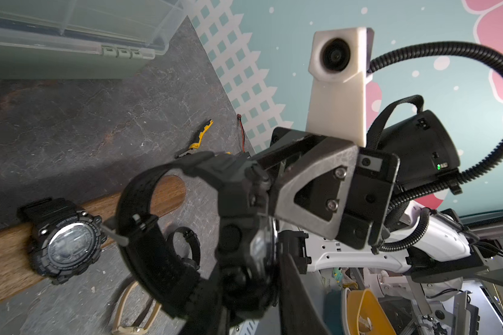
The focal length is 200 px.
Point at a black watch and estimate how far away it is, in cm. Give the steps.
Position in the image: (67, 239)
Endpoints: (55, 199), (74, 275)
Apparent span = √((74 - 55)² + (275 - 199)²) = 78 px
Physical span ≈ 6.9 cm
Distance from the camera = focal length × physical span / apparent span = 200 × 6.9 / 78 = 17.7 cm
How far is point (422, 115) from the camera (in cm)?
20.3
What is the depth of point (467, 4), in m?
0.453
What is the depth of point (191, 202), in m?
0.421
